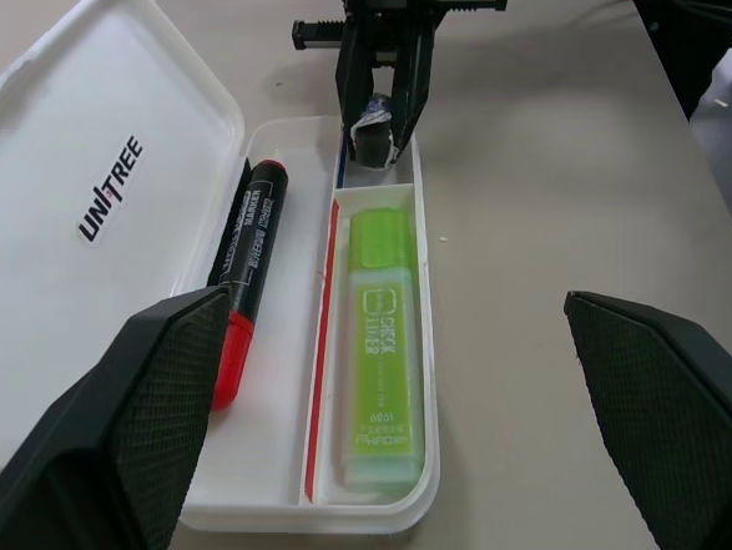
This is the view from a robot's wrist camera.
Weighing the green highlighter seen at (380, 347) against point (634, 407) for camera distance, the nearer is point (634, 407).
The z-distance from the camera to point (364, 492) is 14.8 centimeters.
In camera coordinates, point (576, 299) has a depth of 10.4 centimeters.
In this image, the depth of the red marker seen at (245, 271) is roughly 19.5 centimeters.
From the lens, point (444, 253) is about 21.0 centimeters away.
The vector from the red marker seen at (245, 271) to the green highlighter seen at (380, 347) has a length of 6.3 centimeters.
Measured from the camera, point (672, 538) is 6.9 centimeters away.
